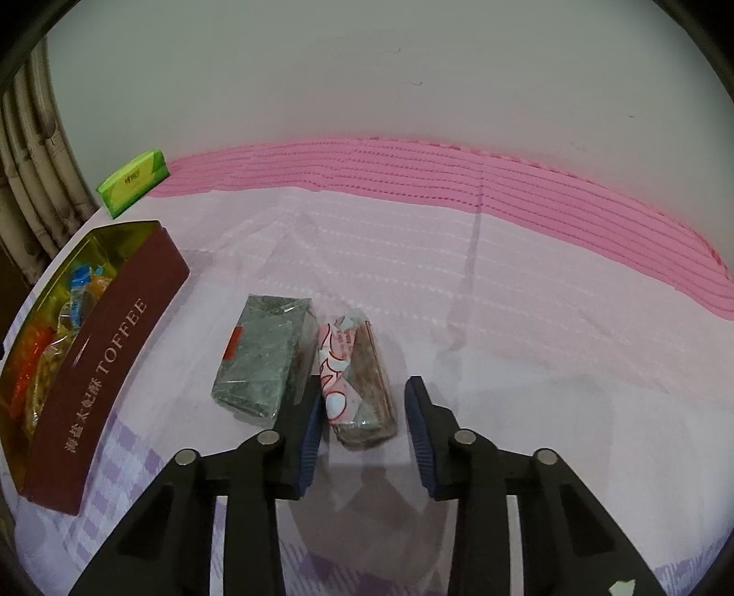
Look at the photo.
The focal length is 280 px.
Taking depth into account, what's the distance between the pink cloth near [505, 321] and the pink-and-white wrapped snack bar near [355, 379]? Reply in plain English.

approx 4 inches

Find the distance between the pink cloth near [505, 321] and the camera. Reply in plain English.

I'd say 6 inches.

If you stretched a string from point [448, 460] straight to the grey-green wrapped block near [262, 358], how long would it be? Reply in plain English.

Estimated: 3 inches.

